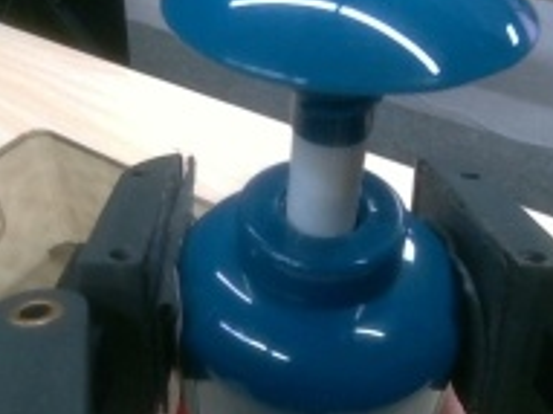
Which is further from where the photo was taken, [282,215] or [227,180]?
[227,180]

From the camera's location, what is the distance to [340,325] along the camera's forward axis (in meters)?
0.075

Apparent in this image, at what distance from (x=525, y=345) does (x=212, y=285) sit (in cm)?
3.8

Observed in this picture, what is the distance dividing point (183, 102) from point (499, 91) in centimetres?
151.0

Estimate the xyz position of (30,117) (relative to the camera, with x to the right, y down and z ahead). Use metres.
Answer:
(-0.179, -0.065, 0.443)

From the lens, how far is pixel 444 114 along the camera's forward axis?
66.46 inches

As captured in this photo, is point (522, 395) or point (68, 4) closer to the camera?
point (522, 395)

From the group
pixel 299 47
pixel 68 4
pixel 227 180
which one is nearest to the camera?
pixel 299 47

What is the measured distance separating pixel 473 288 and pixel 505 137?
5.397ft

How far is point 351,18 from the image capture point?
6.0cm

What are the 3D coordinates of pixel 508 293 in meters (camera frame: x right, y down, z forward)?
(0.027, 0.010, 0.075)

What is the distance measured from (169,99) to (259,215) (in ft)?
1.319

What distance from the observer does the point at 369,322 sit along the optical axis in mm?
76

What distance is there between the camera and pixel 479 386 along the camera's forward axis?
8.1cm

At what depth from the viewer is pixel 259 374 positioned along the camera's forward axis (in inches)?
2.95

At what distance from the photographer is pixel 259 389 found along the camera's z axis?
0.247 feet

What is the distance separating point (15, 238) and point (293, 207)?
0.894ft

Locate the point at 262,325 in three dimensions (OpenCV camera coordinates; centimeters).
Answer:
(-0.2, 1.4, 7.6)

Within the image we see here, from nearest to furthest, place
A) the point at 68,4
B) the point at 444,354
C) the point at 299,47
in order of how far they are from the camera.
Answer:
the point at 299,47 < the point at 444,354 < the point at 68,4

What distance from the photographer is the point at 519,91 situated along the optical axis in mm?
1781

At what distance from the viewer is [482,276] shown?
8.1 centimetres

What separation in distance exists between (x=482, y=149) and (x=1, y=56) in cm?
130.1
